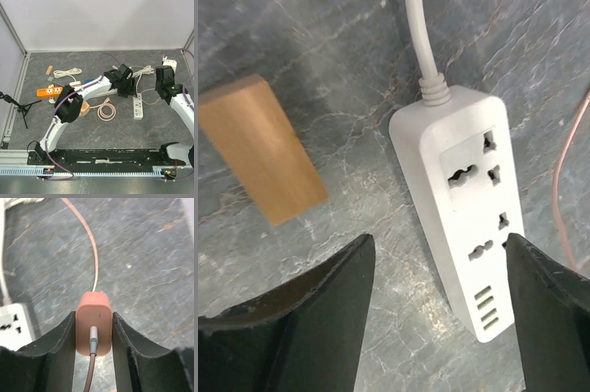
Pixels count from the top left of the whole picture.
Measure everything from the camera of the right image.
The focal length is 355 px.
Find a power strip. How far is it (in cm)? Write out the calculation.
Location: (463, 204)
Opposite edges: (407, 185), (511, 148)
Size in pixels = sqrt((511 - 407)^2 + (185 - 148)^2) = 110 px
Actual size: about 5.6 cm
Depth = focal length * actual size / size in pixels = 355 * 5.6 / 110 = 18.1 cm
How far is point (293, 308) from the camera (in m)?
0.073
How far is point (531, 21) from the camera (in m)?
0.192
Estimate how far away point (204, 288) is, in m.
0.155
